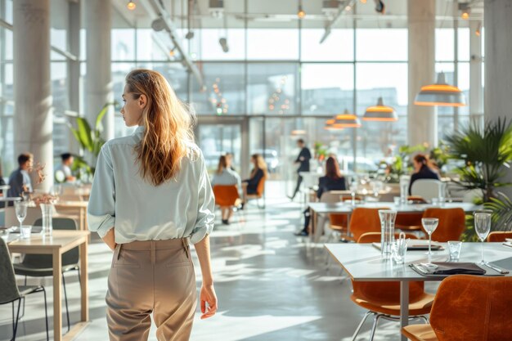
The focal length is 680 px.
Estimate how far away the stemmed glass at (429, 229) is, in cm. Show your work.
Edges: (430, 217), (430, 261)
True size ≈ 23.5 cm
Size in the image = 261 - 217 = 44 px
Depth = focal length · true size / size in the image = 680 · 23.5 / 44 = 363.2 cm
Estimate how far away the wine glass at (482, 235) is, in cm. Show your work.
Edges: (482, 212), (482, 264)
True size ≈ 27.8 cm
Size in the image = 264 - 212 = 52 px
Depth = focal length · true size / size in the image = 680 · 27.8 / 52 = 363.5 cm
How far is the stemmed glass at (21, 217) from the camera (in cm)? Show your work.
Edges: (20, 200), (20, 234)
True size ≈ 23.2 cm
Size in the image = 234 - 200 = 34 px
Depth = focal length · true size / size in the image = 680 · 23.2 / 34 = 464.0 cm
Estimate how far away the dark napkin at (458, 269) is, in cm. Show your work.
Edges: (434, 270), (485, 270)
True size ≈ 23.3 cm
Size in the image = 485 - 434 = 51 px
Depth = focal length · true size / size in the image = 680 · 23.3 / 51 = 310.7 cm
